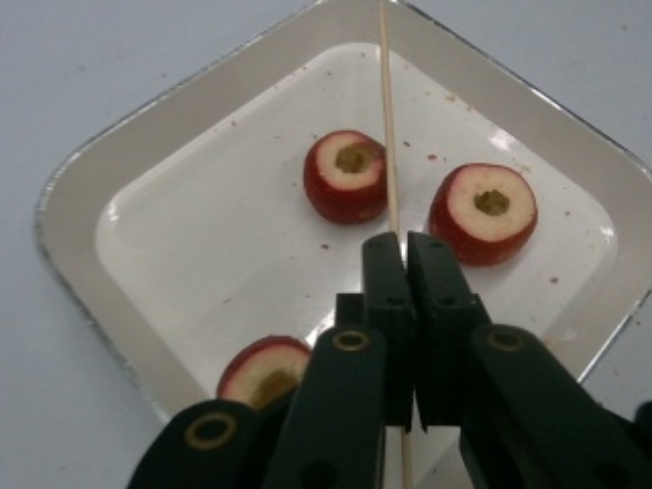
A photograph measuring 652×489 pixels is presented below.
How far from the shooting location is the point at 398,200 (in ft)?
0.485

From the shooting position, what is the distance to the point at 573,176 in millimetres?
148

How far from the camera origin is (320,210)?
139 millimetres

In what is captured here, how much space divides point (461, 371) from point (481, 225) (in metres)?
0.060

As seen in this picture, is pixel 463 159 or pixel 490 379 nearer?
pixel 490 379

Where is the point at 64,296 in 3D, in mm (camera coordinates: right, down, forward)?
(-80, 16, 141)

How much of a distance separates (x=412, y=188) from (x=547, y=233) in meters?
0.047

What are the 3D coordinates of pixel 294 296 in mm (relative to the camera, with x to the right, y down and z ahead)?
(-9, 16, 135)

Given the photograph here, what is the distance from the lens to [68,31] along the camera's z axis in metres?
0.190

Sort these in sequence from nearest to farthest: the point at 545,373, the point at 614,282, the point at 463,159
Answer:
the point at 545,373
the point at 614,282
the point at 463,159

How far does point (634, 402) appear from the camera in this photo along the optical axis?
4.76 inches

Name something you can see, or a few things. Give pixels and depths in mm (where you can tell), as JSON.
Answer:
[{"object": "white tray", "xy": [178, 113], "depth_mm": 154}, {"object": "thin wooden skewer", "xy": [388, 123]}]

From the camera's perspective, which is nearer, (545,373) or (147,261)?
(545,373)

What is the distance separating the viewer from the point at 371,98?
0.167 m

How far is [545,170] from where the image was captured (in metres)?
0.151

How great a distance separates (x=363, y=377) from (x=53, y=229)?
11.3 centimetres

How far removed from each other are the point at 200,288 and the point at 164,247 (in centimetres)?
1.9

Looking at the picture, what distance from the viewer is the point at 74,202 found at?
141mm
